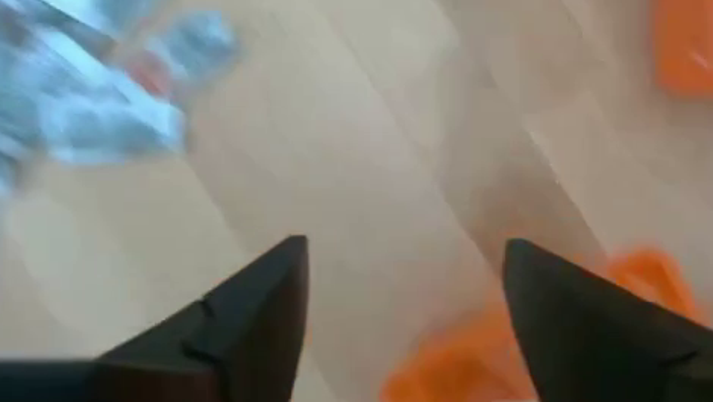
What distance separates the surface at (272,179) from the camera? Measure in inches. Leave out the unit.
9.7
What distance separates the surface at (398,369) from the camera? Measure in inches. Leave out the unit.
9.5
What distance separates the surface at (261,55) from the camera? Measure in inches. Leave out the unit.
9.6
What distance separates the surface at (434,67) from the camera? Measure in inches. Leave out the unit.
9.6
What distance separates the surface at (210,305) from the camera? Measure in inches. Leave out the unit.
3.0
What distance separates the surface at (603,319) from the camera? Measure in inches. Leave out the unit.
2.8
